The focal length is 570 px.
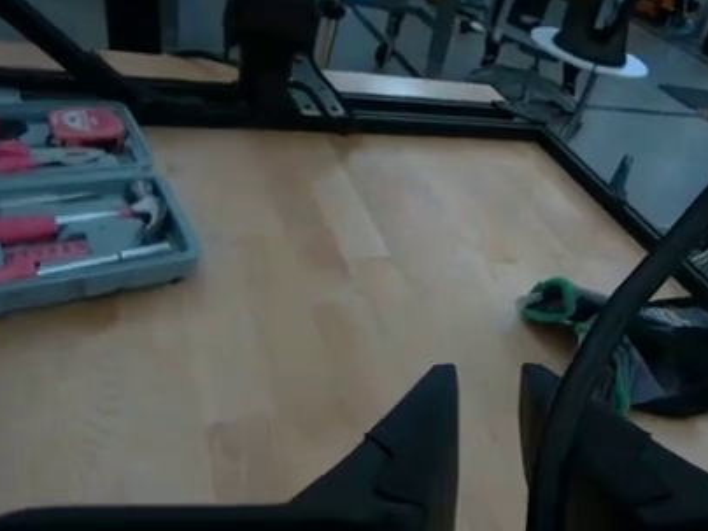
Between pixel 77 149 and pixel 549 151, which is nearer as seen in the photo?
pixel 77 149

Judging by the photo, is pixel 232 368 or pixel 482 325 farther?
pixel 482 325

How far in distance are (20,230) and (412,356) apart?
288mm

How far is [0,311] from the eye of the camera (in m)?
0.389

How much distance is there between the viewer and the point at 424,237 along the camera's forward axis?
0.546 m

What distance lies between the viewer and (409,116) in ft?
2.346

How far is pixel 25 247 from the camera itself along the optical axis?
1.398ft

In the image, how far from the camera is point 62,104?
56.8 centimetres

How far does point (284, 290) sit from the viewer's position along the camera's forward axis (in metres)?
0.455

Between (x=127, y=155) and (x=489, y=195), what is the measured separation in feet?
1.197

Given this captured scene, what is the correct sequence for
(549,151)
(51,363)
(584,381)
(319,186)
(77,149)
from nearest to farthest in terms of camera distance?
(584,381) < (51,363) < (77,149) < (319,186) < (549,151)

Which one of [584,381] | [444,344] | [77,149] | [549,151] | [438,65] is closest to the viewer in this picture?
[584,381]

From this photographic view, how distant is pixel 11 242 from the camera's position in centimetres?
42.9

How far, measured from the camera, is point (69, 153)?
1.708 feet

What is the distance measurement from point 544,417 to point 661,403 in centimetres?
38.6

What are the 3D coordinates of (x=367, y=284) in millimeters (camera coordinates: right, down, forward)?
(13, 16, 475)

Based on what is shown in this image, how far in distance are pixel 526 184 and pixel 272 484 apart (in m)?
0.487

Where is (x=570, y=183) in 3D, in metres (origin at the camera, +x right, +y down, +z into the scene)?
(0.278, -0.106, 0.703)

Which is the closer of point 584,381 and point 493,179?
point 584,381

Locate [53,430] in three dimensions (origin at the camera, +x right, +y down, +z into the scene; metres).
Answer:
(-0.163, 0.091, 0.335)

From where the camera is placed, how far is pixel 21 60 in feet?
2.171

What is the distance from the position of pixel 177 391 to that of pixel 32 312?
11.4 cm

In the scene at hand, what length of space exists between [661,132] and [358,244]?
11.653ft
